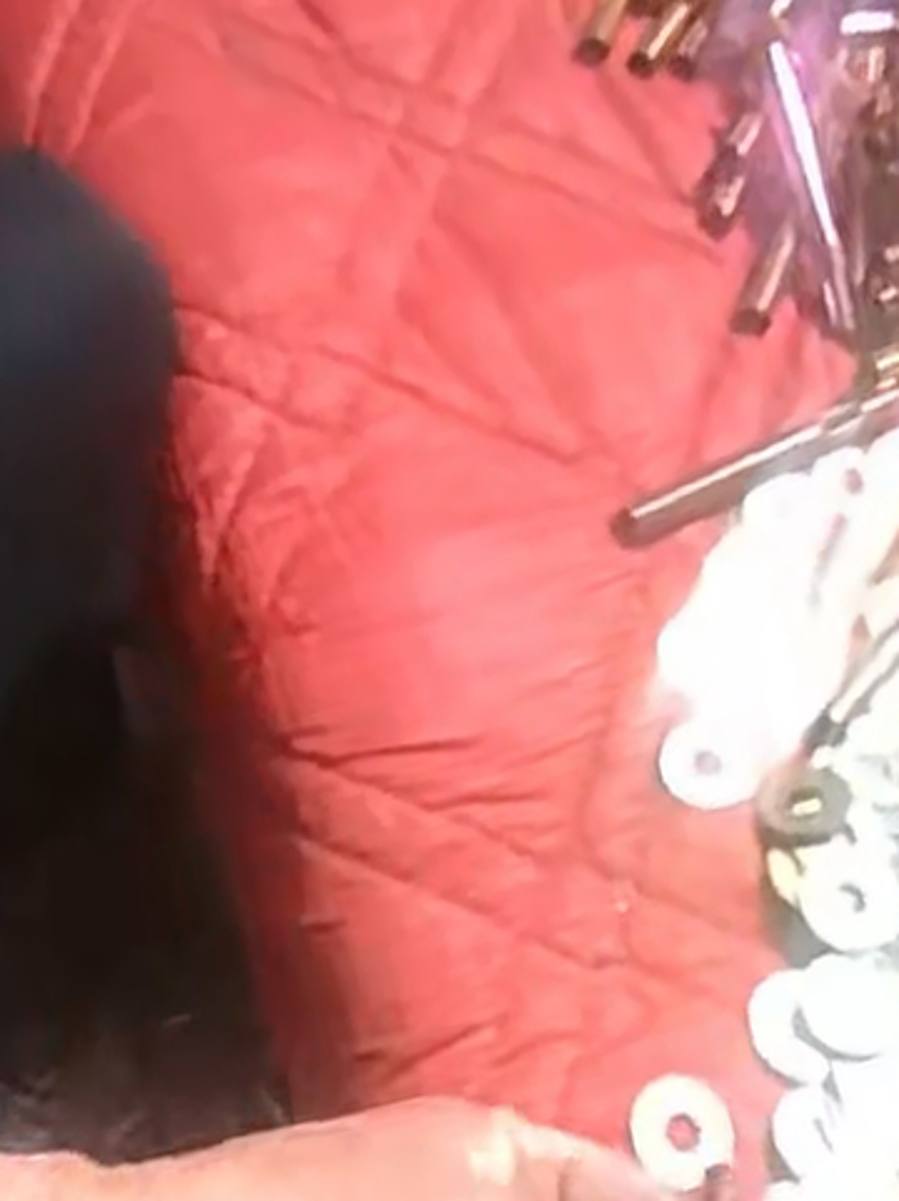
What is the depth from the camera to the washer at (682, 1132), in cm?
37.2
